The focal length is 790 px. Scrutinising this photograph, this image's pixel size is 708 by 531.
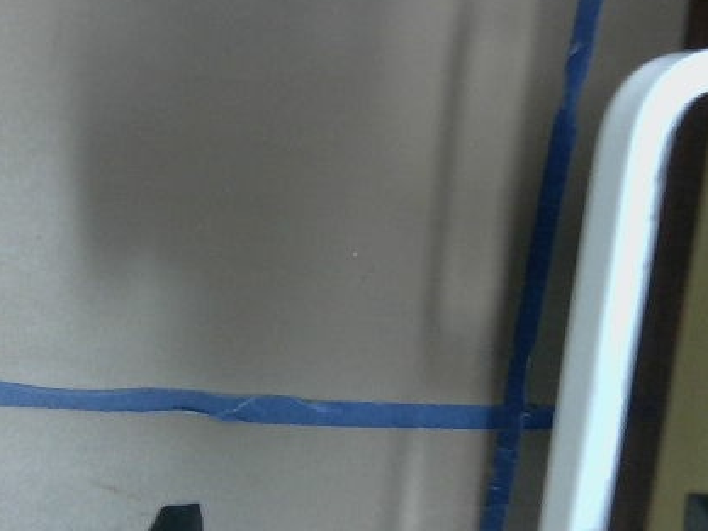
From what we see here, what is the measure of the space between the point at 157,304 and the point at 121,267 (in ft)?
0.06

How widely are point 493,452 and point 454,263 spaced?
0.08 meters

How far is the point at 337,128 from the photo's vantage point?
0.28 meters

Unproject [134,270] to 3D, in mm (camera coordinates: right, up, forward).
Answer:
(-75, -2, 272)

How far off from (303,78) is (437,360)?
0.12 m

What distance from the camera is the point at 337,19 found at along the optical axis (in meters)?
0.27

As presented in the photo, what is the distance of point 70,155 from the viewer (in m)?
0.26

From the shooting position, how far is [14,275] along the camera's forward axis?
10.31 inches

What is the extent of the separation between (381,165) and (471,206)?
0.130 ft

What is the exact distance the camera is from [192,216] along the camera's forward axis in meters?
0.27

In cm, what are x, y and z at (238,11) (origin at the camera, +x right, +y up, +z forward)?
(-3.9, 8.6, 26.3)

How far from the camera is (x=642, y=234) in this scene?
0.573 ft

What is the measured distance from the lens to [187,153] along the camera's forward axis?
0.880ft

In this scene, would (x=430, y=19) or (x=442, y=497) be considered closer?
(x=430, y=19)

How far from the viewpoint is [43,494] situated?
280 mm

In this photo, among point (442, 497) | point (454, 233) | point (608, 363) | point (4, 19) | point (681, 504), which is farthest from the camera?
point (442, 497)

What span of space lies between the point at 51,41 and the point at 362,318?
14.2 centimetres

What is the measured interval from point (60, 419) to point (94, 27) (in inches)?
5.22

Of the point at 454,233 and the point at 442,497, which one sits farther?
the point at 442,497

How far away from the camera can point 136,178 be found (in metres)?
0.27

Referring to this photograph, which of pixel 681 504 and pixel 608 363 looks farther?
pixel 681 504

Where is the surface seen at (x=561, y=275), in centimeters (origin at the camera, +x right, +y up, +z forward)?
(8.4, -0.4, 31.6)

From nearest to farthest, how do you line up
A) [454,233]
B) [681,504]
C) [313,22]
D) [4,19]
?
[681,504]
[4,19]
[313,22]
[454,233]
